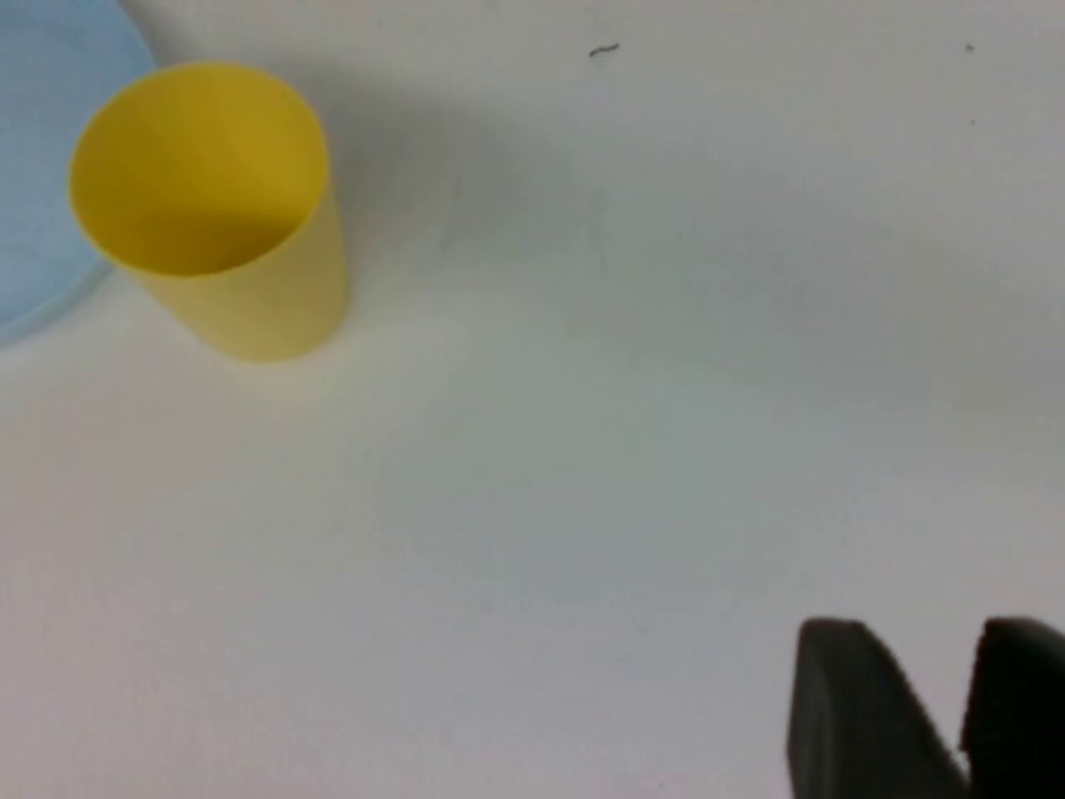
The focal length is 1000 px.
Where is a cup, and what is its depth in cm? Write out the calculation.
Location: (208, 200)
Opposite edges: (113, 98), (347, 300)
Span in pixels = √((347 - 113)² + (300 - 98)²) = 309 px
Actual span ≈ 10.6 cm
Distance from the camera = focal length · actual span / span in pixels = 1000 · 10.6 / 309 = 34.3 cm
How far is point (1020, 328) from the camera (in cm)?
39.3
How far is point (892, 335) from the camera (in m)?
0.394
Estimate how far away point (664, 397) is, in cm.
39.0
